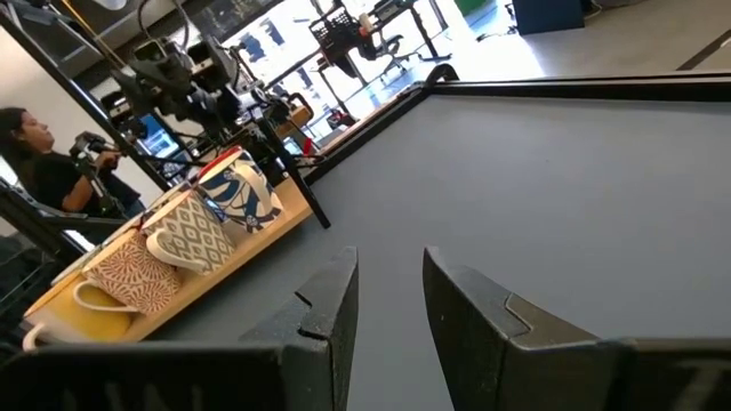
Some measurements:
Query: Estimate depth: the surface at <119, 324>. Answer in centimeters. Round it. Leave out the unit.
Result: 52
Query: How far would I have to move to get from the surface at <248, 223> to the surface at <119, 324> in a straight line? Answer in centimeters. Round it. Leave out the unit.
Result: 24
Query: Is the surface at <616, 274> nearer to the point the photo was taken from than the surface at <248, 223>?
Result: yep
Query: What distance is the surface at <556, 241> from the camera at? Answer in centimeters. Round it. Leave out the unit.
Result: 28
